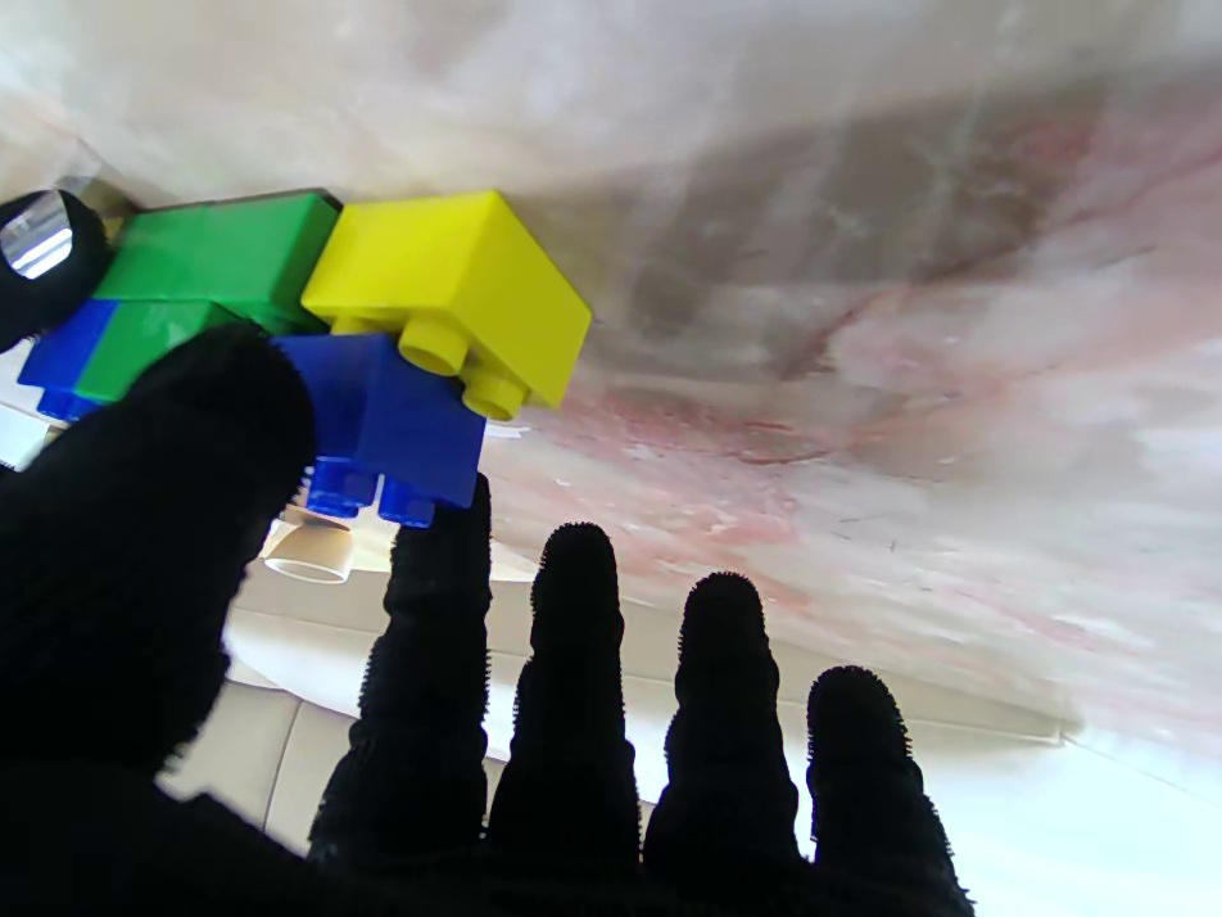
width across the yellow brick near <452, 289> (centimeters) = 2.7
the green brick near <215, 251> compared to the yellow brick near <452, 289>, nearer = yellow brick
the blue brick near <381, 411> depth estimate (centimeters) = 10.1
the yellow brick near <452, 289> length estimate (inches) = 1.8
